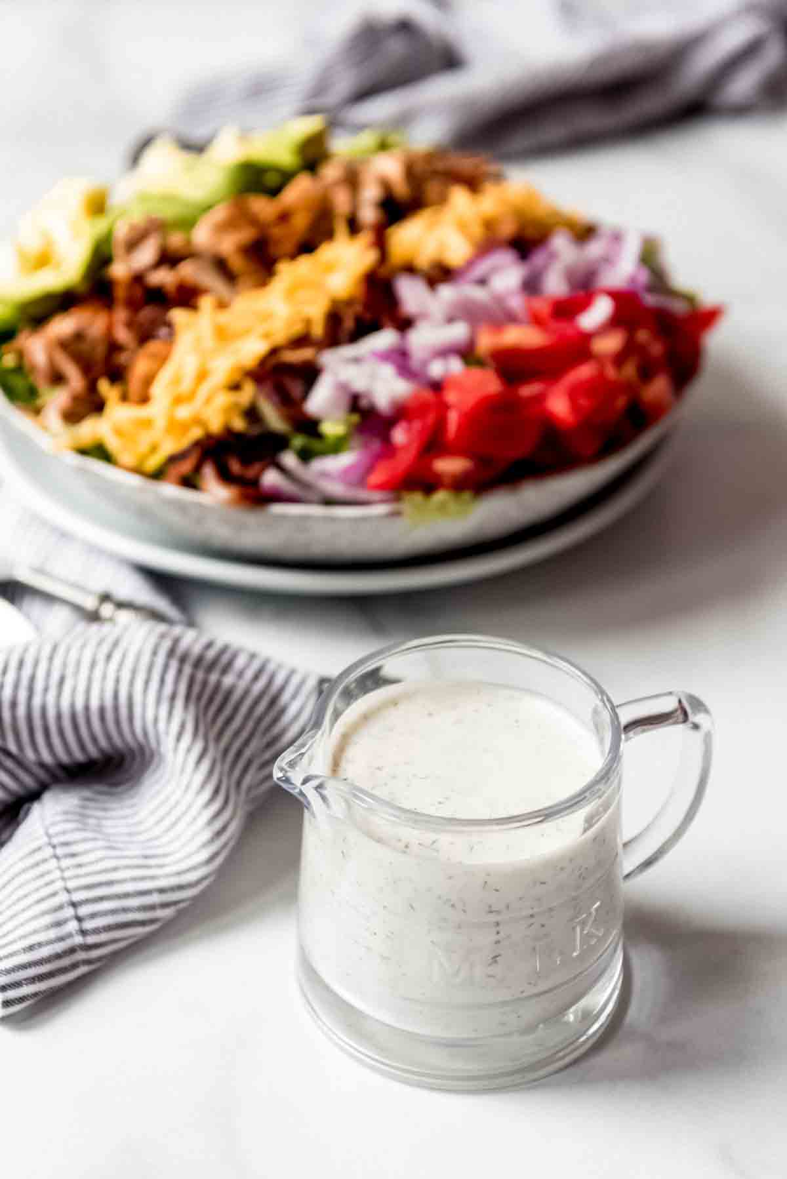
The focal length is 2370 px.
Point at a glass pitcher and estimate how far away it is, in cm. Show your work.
Position in the image: (475, 889)
Endpoints: (383, 1069), (578, 670)
Size in the image = √((578 - 383)² + (1069 - 670)²) = 444 px
Actual size ≈ 10.7 cm
Depth = focal length · actual size / size in the image = 2370 · 10.7 / 444 = 57.1 cm
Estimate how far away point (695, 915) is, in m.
0.626
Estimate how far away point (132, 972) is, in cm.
61.4
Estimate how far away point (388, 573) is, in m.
0.726
